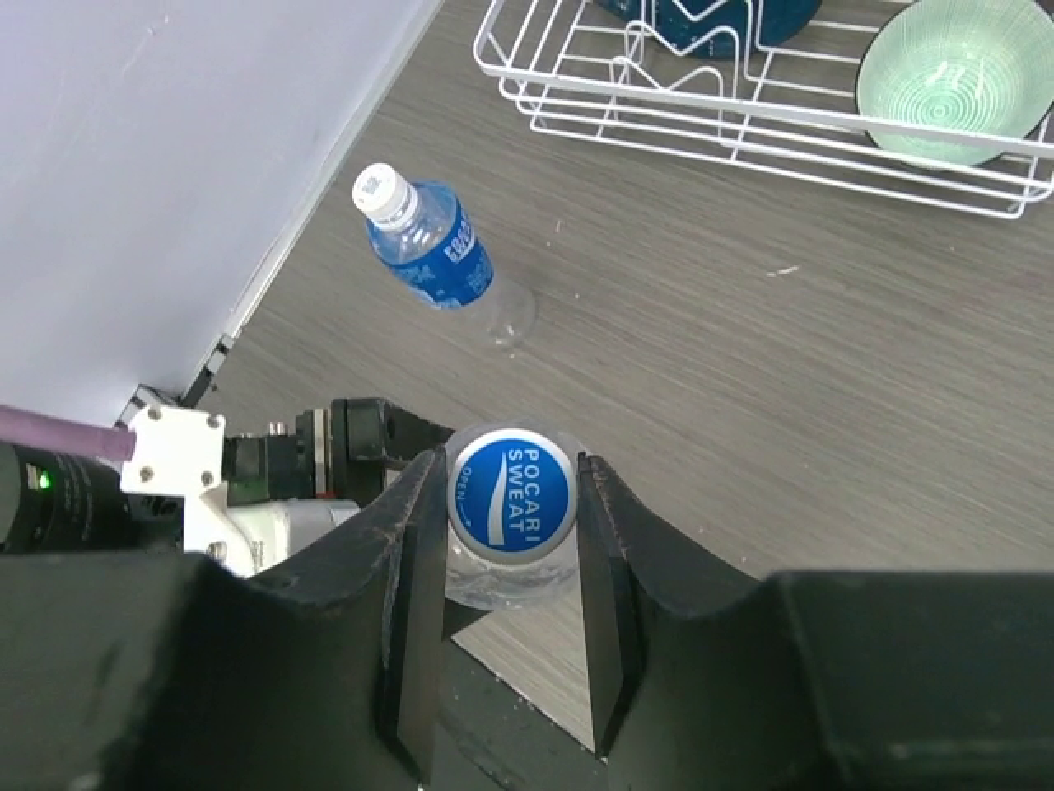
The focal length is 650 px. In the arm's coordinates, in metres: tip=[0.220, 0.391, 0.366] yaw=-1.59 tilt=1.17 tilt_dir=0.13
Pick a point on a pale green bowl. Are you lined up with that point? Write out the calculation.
Pale green bowl: at (952, 65)
Going straight down, the gripper lands at: (517, 472)
Gap right in the picture ≈ 0.195 m
Gap up in the picture ≈ 0.297 m
Picture right, in the arm's axes = (cos(yaw), sin(yaw)) = (cos(-1.59), sin(-1.59)) = (-0.019, -1.000)
Picture up, in the arm's axes = (-sin(yaw), cos(yaw)) = (1.000, -0.019)
Move = gap right * picture right + gap up * picture up = 0.195 * (-0.019, -1.000) + 0.297 * (1.000, -0.019) = (0.293, -0.201) m
New position = tip + move = (0.220, 0.391) + (0.293, -0.201) = (0.513, 0.190) m
Length of the move = sqrt(0.293^2 + (-0.201)^2) = 0.355 m
Lined up (within 0.02 m)? 0.355 >= 0.02, so no
